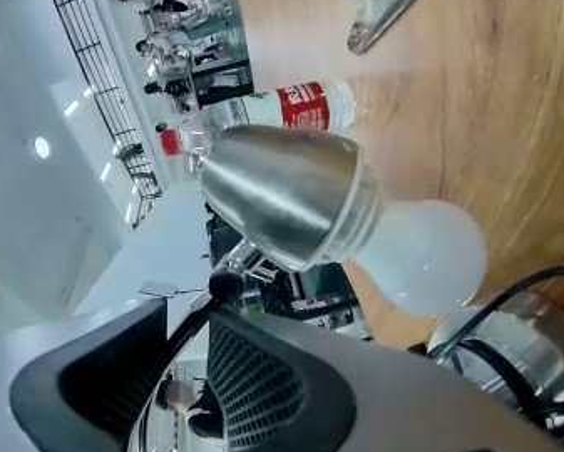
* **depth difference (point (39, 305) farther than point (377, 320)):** 110.1 centimeters.
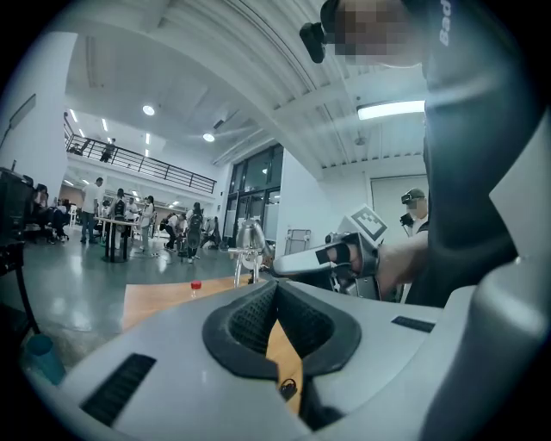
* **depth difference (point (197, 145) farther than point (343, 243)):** 453.7 centimeters.
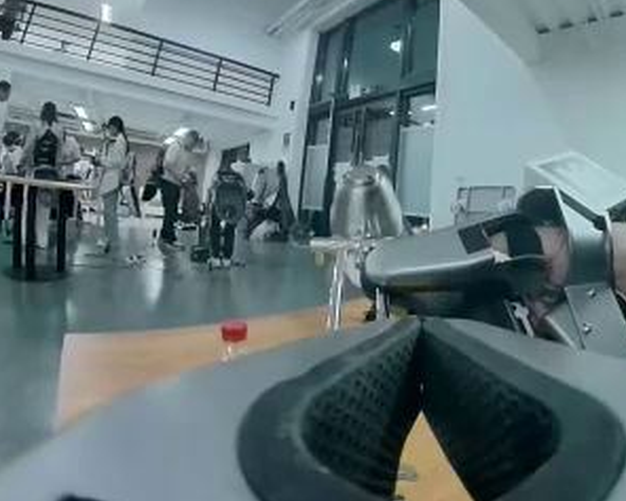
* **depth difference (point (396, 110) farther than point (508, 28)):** 194.1 centimeters.
